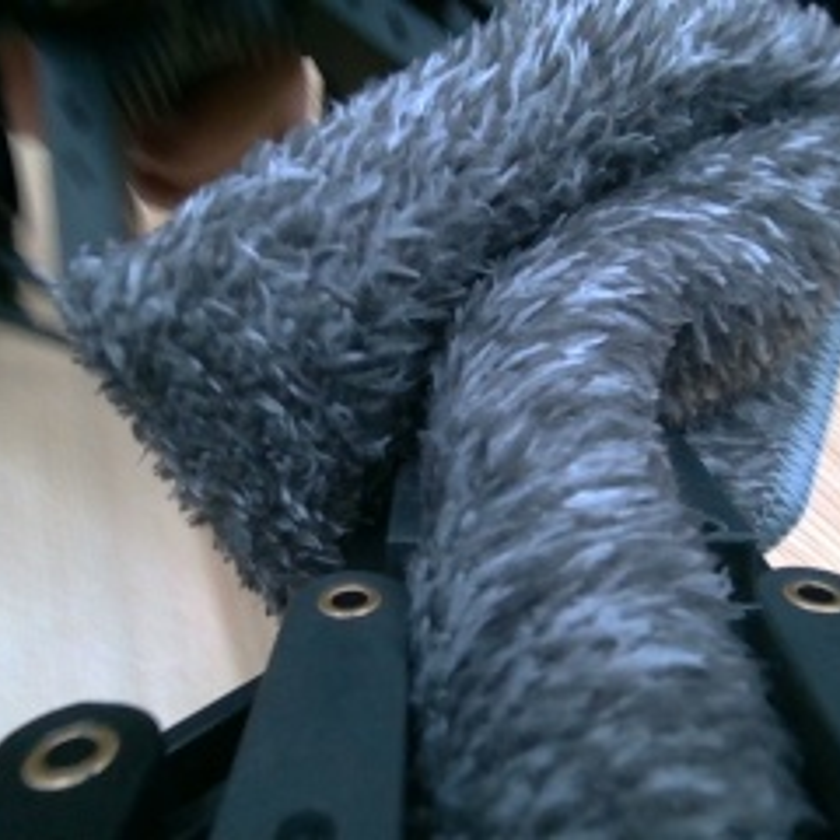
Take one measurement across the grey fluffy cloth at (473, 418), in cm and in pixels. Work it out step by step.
Real size ≈ 10.0 cm
Opposite edges: (134, 418), (824, 418)
Size in pixels = 824 - 134 = 690 px
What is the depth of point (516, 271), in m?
0.089
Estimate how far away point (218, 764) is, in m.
0.069
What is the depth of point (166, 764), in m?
0.063
